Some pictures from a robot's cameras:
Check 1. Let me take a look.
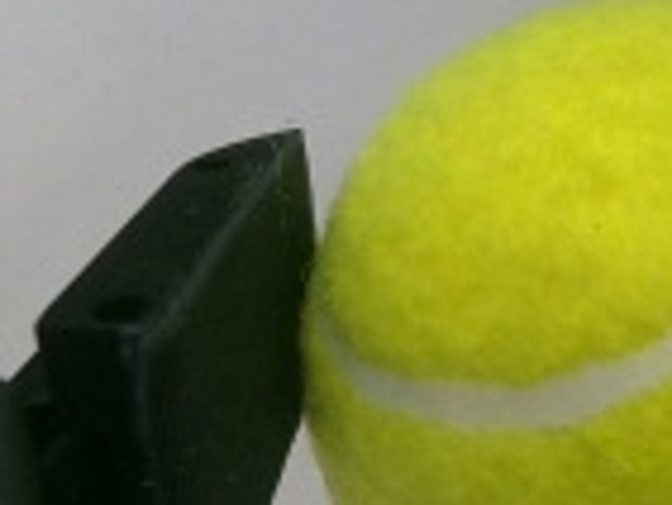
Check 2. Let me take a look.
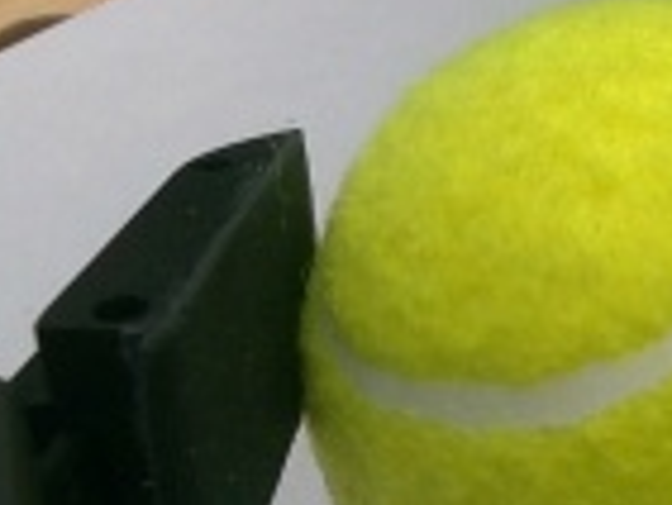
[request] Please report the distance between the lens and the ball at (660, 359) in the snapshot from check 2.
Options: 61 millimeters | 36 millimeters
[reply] 61 millimeters
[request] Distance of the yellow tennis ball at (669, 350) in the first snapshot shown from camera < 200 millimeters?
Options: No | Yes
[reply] Yes
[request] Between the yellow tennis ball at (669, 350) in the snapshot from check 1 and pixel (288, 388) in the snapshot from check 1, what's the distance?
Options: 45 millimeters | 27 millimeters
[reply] 45 millimeters
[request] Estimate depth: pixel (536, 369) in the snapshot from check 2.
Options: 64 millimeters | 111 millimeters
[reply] 64 millimeters
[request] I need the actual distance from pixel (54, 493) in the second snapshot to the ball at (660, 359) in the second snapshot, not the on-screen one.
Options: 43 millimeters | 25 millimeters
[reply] 43 millimeters
